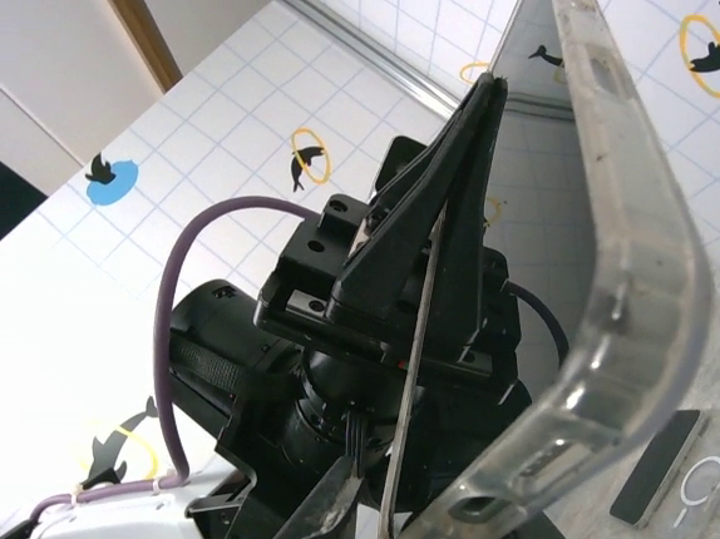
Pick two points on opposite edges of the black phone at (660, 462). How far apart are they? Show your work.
Physical size ≈ 14.5 cm
Endpoints: (624, 521), (692, 410)
Size in the image = √((692 - 624)² + (521 - 410)²) = 130 px
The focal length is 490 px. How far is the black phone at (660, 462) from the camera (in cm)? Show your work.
Distance from the camera = focal length · physical size / size in the image = 490 · 14.5 / 130 = 54.7 cm
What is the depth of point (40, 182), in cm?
202.3
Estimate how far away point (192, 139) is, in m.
0.85
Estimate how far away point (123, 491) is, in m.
0.34
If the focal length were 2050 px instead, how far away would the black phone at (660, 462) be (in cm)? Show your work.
Distance from the camera = focal length · physical size / size in the image = 2050 · 14.5 / 130 = 228.7 cm
